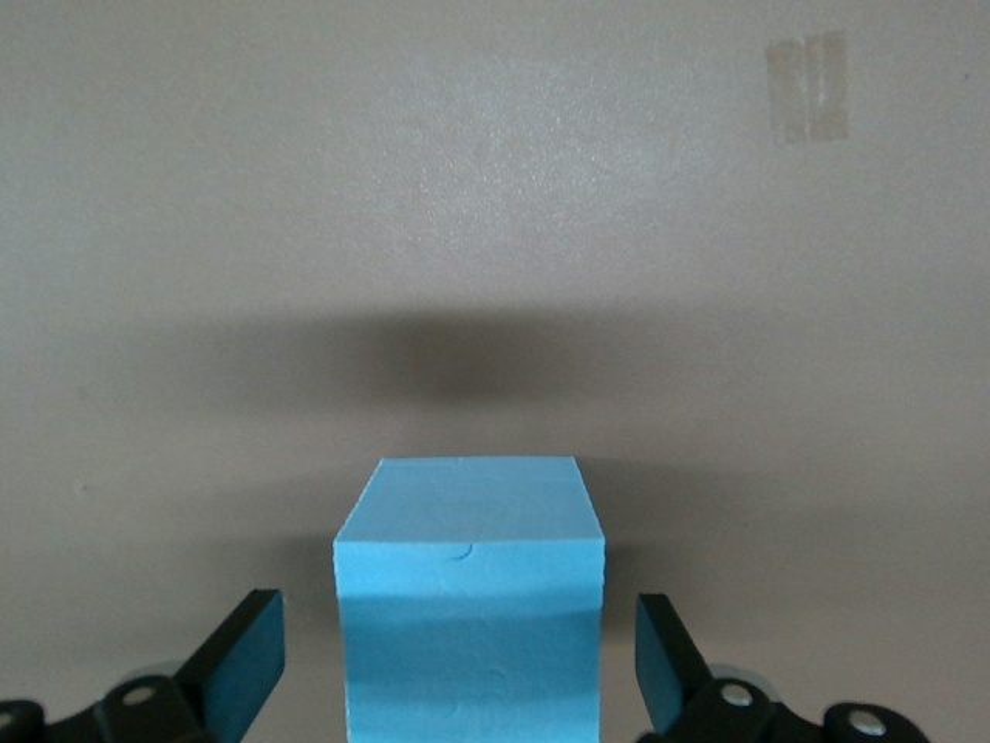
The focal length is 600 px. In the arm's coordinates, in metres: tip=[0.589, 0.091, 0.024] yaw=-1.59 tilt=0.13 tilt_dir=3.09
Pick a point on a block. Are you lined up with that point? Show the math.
Block: pixel (469, 612)
Spot straight below the gripper: (462, 605)
Gap right in the image ~ 0.004 m
Gap up in the image ~ 0.014 m
Image right, in the arm's axes = (cos(yaw), sin(yaw)) = (cos(-1.59), sin(-1.59)) = (-0.019, -1.000)
Image up, in the arm's axes = (-sin(yaw), cos(yaw)) = (1.000, -0.019)
Move = gap right * image right + gap up * image up = 0.004 * (-0.019, -1.000) + 0.014 * (1.000, -0.019) = (0.014, -0.004) m
New position = tip + move = (0.589, 0.091) + (0.014, -0.004) = (0.603, 0.087) m
Distance to move = sqrt(0.014**2 + (-0.004)**2) = 0.015 m
Lined up (within 0.02 m)? 0.015 < 0.02, so yes
